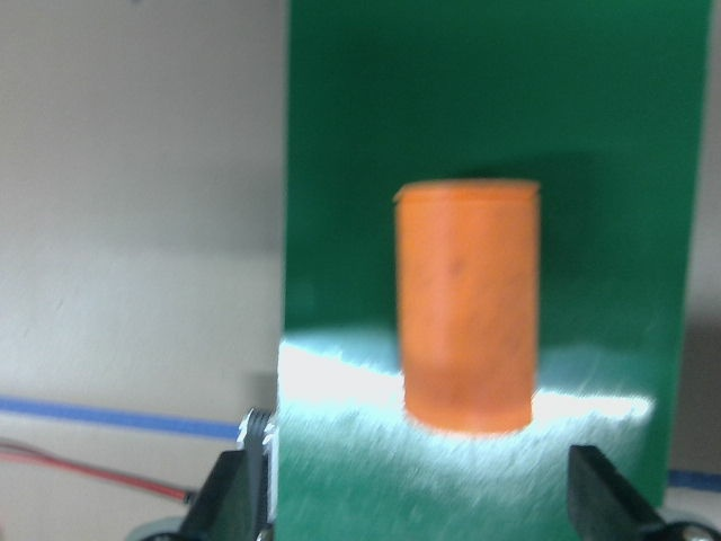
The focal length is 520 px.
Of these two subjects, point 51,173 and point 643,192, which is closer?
point 643,192

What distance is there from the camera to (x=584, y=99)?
0.183 meters

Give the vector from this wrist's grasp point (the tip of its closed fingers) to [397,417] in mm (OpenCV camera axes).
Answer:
(1, 0, 45)

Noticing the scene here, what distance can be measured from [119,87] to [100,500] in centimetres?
23.9

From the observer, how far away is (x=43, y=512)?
317mm

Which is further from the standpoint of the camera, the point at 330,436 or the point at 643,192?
the point at 330,436

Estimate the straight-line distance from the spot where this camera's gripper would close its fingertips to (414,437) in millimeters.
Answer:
46

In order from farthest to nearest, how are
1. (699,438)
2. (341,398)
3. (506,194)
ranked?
(699,438)
(341,398)
(506,194)

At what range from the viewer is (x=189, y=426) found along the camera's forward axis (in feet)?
0.975

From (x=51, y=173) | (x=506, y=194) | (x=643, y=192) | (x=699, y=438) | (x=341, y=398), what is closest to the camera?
(x=506, y=194)

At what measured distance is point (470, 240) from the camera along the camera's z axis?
162 millimetres

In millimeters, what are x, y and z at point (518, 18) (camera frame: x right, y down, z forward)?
(55, -89, 184)

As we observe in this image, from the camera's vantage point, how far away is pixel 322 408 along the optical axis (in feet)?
0.687

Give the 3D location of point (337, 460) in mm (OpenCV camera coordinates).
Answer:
(-11, 76, 211)

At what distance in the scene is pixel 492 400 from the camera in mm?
166

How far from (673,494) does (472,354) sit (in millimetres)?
182

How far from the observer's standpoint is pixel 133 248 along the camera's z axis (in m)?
0.290

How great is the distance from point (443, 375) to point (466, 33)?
0.397 ft

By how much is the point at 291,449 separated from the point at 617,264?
0.473ft

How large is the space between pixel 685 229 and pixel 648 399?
6.2 centimetres

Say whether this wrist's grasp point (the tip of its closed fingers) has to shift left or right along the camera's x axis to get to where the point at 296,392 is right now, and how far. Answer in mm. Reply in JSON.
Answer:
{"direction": "left", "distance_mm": 39}

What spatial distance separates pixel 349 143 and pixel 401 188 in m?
0.026

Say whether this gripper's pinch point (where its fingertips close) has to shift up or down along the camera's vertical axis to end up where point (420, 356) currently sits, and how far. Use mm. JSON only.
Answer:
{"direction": "up", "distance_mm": 29}

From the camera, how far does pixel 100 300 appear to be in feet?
0.972

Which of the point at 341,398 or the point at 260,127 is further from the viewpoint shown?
the point at 260,127

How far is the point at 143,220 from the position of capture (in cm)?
28.8

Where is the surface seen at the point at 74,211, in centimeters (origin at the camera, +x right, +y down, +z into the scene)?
(-16.2, -3.4, 29.2)
